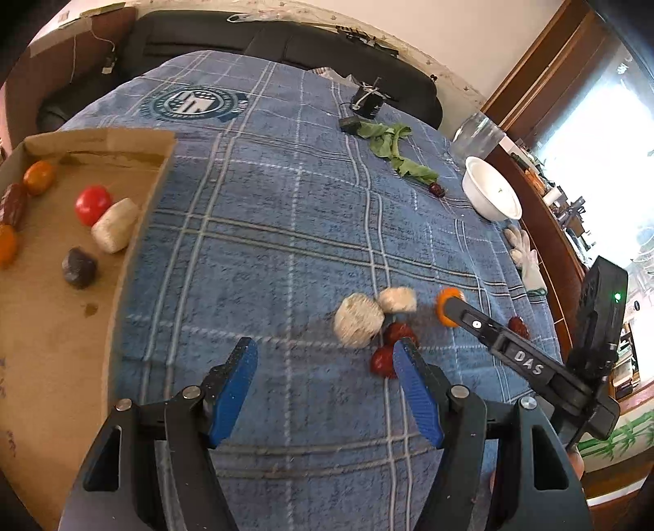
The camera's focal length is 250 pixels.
The distance between the lens and point (300, 222) is 210 millimeters.
The z-distance from the camera to point (461, 173) is 446 millimeters.
Point (388, 257) lies at roughly 229 millimeters from the camera.
The camera sees point (205, 392) at a depth of 75 millimeters.
